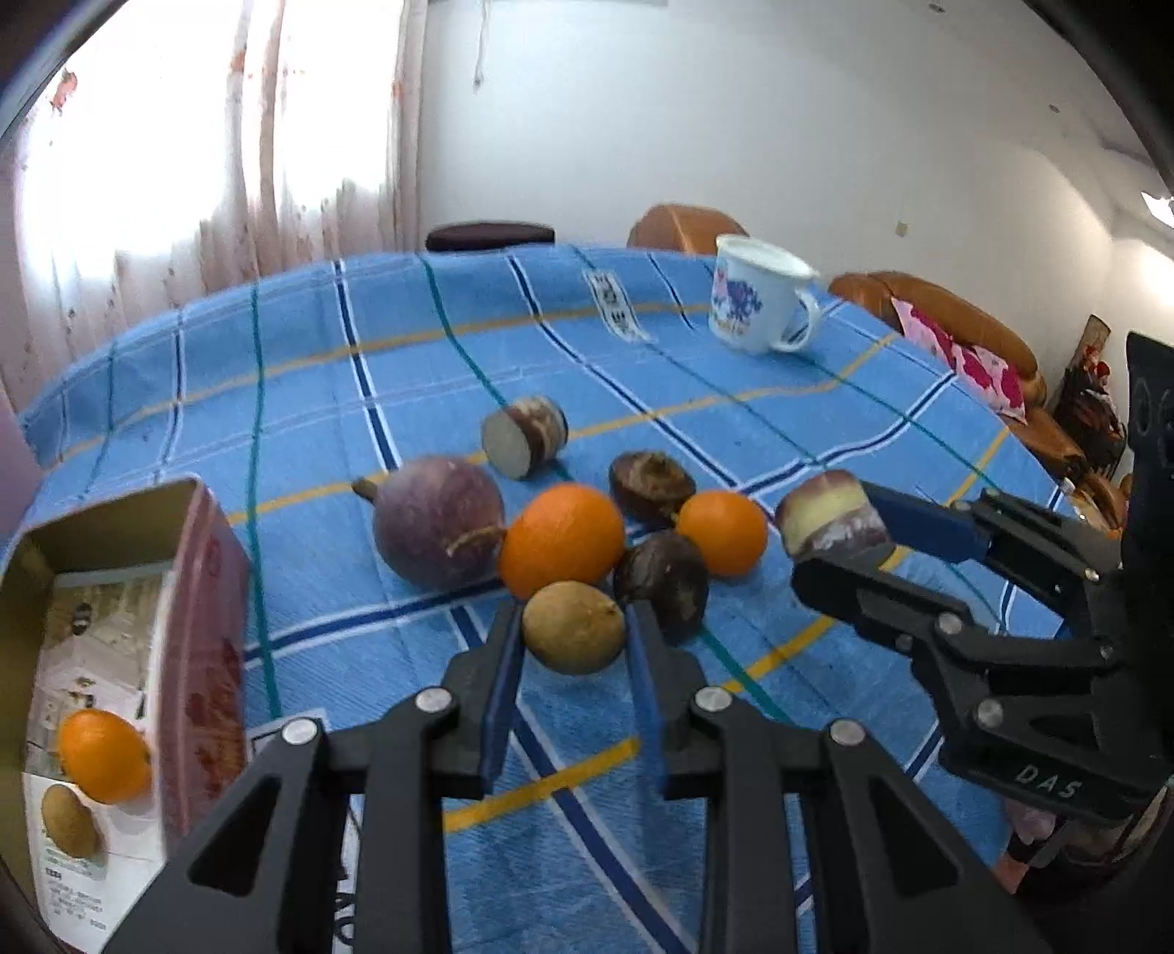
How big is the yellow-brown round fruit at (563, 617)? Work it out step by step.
Real size ≈ 2.6 cm
Endpoints: (538, 592), (609, 664)
Size in the image = √((609 - 538)² + (664 - 592)²) = 101 px
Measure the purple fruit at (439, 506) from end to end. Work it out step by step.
Real size ≈ 4.5 cm
Endpoints: (434, 589), (443, 456)
Size in the image = √((443 - 434)² + (589 - 456)²) = 133 px
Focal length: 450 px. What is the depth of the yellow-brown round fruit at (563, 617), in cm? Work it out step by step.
Distance = focal length · real size / size in the image = 450 · 2.6 / 101 = 11.6 cm
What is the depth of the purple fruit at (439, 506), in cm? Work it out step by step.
Distance = focal length · real size / size in the image = 450 · 4.5 / 133 = 15.2 cm
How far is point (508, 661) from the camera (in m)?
0.094
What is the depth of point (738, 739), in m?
0.066
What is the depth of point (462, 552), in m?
0.142
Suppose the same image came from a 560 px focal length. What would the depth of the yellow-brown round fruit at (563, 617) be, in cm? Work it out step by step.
Distance = focal length · real size / size in the image = 560 · 2.6 / 101 = 14.4 cm
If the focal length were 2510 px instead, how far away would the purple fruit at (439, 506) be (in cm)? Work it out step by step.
Distance = focal length · real size / size in the image = 2510 · 4.5 / 133 = 84.9 cm
